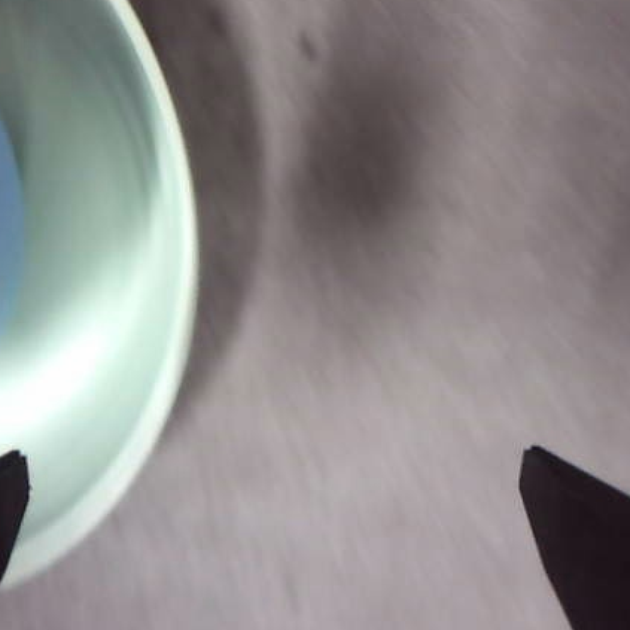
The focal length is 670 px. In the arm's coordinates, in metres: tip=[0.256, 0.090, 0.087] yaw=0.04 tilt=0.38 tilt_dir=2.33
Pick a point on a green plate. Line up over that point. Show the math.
Green plate: pixel (75, 389)
Going straight down, the gripper lands at: (335, 396)
Offset right in the picture: about -0.077 m
Offset up in the picture: about -0.002 m
Picture right, in the arm's axes = (cos(yaw), sin(yaw)) = (cos(0.04), sin(0.04)) = (0.999, 0.040)
Picture up, in the arm's axes = (-sin(yaw), cos(yaw)) = (-0.040, 0.999)
Move = offset right * picture right + offset up * picture up = -0.077 * (0.999, 0.040) + (-0.002) * (-0.040, 0.999) = (-0.077, -0.005) m
New position = tip + move = (0.256, 0.090) + (-0.077, -0.005) = (0.179, 0.085) m
Length of the move = sqrt((-0.077)^2 + (-0.005)^2) = 0.077 m
Already lined up (within 0.02 m)? 0.077 >= 0.02, so no
